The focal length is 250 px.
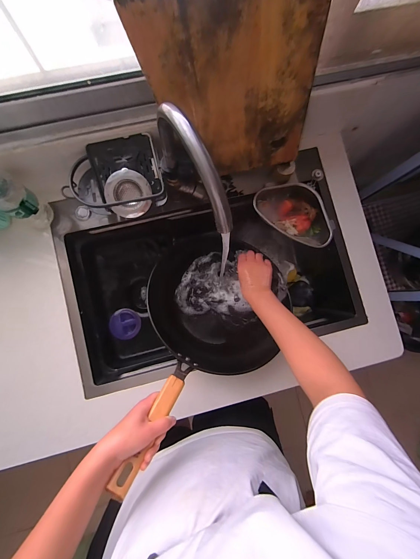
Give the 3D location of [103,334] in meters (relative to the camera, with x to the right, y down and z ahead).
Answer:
(-0.268, 0.138, 0.630)

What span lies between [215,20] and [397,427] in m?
1.838

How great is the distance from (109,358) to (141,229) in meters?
0.346

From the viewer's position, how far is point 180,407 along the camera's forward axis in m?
0.573

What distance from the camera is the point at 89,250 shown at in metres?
0.641

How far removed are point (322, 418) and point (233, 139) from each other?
1.639ft

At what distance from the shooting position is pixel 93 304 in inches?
24.65

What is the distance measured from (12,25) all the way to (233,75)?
1.134 ft

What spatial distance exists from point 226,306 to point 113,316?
30.8 cm

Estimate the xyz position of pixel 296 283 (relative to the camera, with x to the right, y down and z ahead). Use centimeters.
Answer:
(27.0, 1.1, 78.6)

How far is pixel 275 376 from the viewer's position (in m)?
0.586

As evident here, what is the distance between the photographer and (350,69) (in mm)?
467

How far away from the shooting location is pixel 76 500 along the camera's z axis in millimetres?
312

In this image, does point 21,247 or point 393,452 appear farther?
point 21,247

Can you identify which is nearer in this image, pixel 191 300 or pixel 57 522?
pixel 57 522

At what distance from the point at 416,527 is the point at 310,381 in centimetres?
21.0

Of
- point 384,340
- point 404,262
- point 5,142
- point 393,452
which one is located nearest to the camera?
point 393,452

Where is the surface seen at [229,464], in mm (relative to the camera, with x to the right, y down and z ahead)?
(33, 305, 414)

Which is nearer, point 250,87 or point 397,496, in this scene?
point 397,496

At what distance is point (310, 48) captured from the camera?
13.68 inches

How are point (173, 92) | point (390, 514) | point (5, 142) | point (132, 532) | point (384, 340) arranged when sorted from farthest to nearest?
point (384, 340), point (5, 142), point (173, 92), point (132, 532), point (390, 514)

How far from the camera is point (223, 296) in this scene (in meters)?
0.619

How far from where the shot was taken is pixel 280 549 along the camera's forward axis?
19.7 cm
